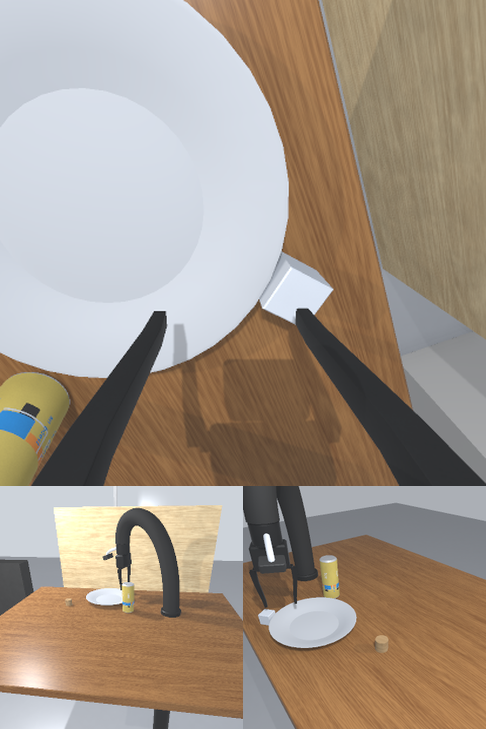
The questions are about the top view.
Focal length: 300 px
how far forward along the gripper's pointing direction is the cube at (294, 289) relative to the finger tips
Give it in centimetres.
about 1.9 centimetres
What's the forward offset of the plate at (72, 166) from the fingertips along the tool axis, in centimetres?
about 4.1 centimetres
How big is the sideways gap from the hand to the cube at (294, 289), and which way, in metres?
0.040 metres right
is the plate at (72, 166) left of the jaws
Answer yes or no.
yes
